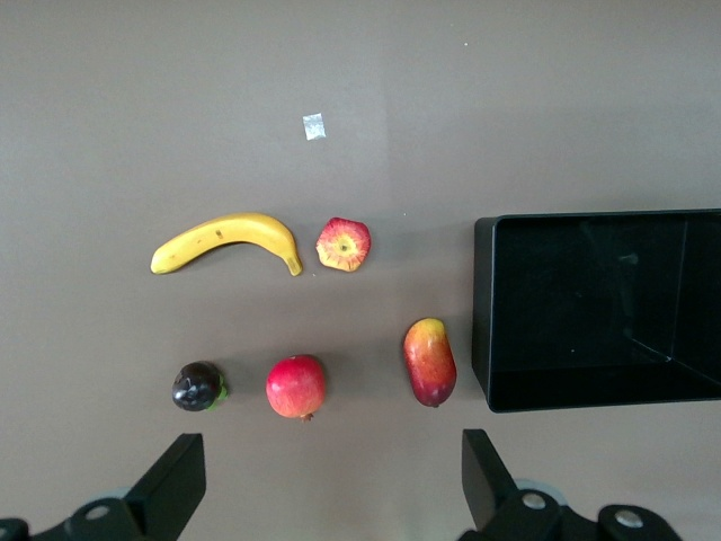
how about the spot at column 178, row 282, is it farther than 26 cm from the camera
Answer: yes
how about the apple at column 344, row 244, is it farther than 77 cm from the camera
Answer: no
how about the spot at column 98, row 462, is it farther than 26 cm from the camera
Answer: yes
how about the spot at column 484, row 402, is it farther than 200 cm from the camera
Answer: no
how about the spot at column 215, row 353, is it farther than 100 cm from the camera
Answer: no
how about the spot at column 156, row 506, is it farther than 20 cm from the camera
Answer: no
